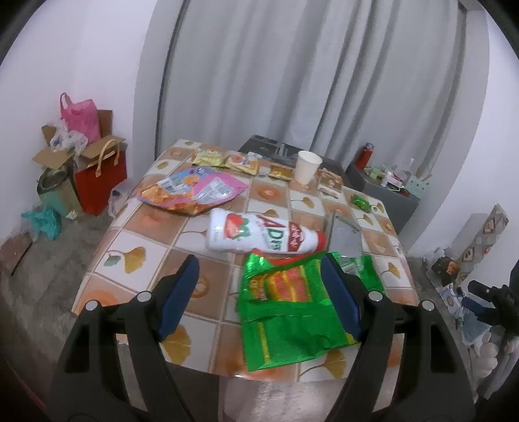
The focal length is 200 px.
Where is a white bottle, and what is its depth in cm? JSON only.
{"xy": [235, 232], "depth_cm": 27.8}
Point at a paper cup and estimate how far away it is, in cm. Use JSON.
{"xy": [308, 161], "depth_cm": 54.0}
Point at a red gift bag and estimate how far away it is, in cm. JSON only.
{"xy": [94, 183], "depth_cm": 76.1}
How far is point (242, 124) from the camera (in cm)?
116.5
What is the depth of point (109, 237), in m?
0.25
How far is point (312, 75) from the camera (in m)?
0.92
